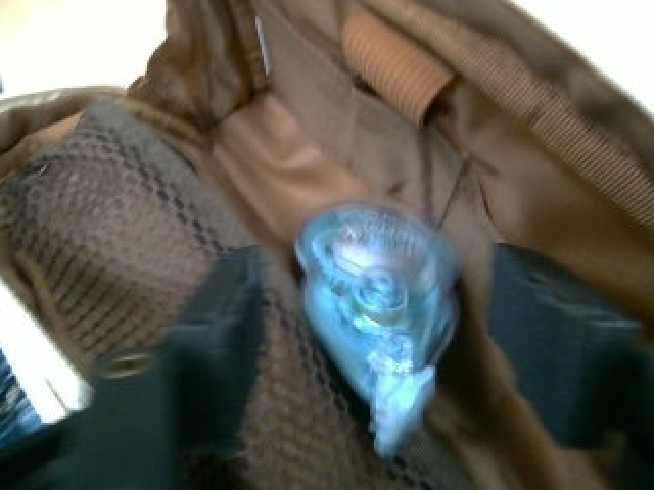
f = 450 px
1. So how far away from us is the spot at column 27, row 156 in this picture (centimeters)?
12.6cm
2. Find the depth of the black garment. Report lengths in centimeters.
I'd need a view that shows the black garment, and this one doesn't.
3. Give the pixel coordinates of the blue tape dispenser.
column 377, row 297
